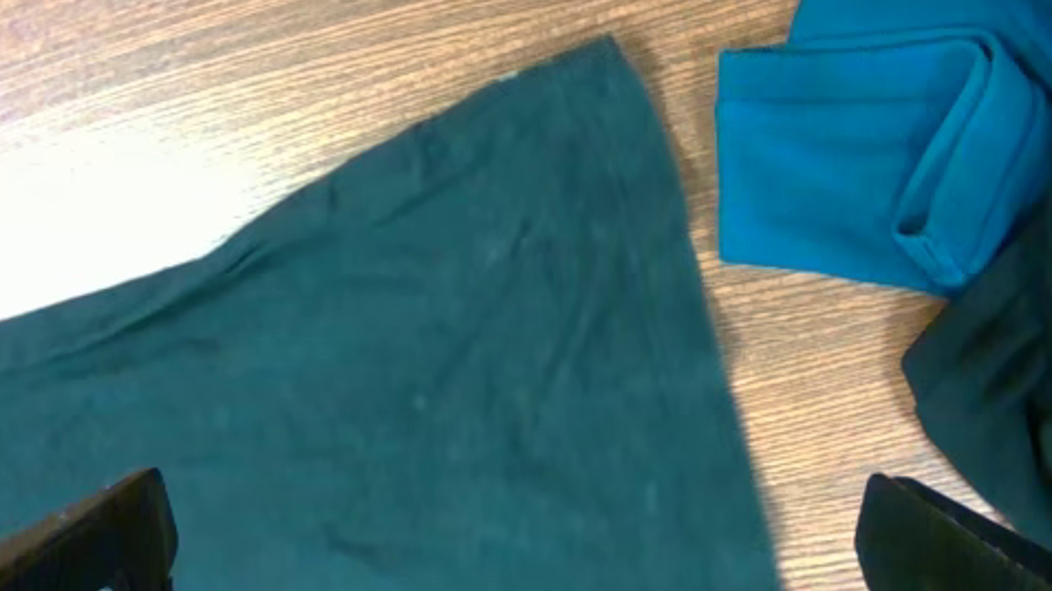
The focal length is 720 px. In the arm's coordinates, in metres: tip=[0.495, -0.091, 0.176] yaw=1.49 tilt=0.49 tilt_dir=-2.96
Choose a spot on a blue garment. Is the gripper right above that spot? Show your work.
Blue garment: pixel (892, 115)
Where the gripper would land: (599, 357)
Error right in the picture ~ 0.103 m
Error up in the picture ~ 0.089 m
Picture right, in the arm's axes = (cos(yaw), sin(yaw)) = (cos(1.49), sin(1.49)) = (0.081, 0.997)
Picture up, in the arm's axes = (-sin(yaw), cos(yaw)) = (-0.997, 0.081)
Move = error right * picture right + error up * picture up = 0.103 * (0.081, 0.997) + 0.089 * (-0.997, 0.081) = (-0.080, 0.110) m
New position = tip + move = (0.495, -0.091) + (-0.080, 0.110) = (0.415, 0.019) m
Distance to move = sqrt((-0.080)**2 + 0.110**2) = 0.136 m
Lined up (within 0.02 m)? 0.136 >= 0.02, so no
